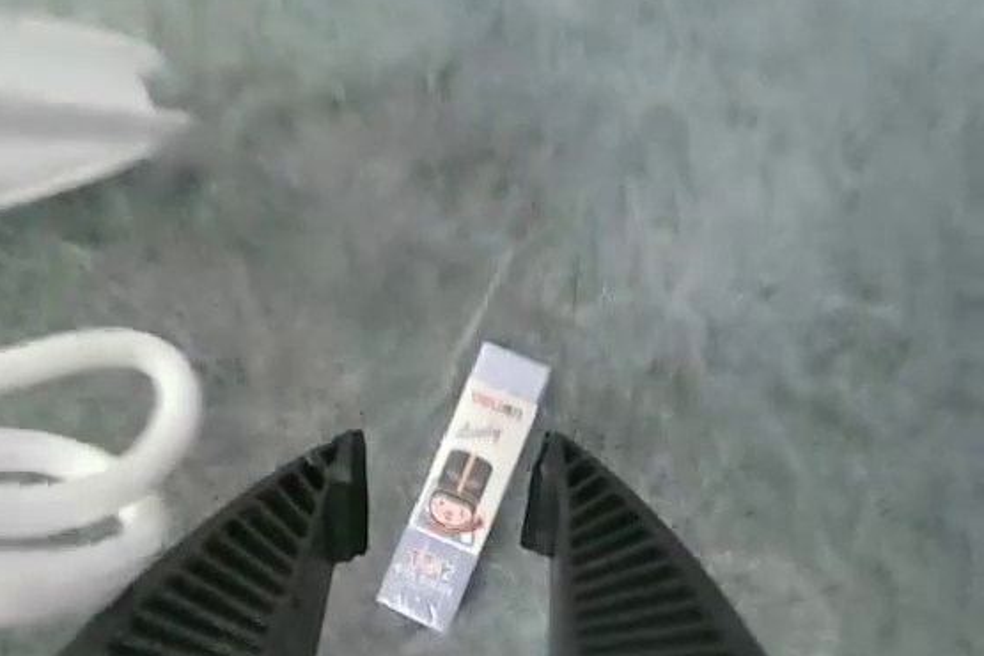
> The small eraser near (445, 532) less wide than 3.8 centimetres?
yep
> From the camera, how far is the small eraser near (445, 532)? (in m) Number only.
0.171
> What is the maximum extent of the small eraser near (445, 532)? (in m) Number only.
0.060
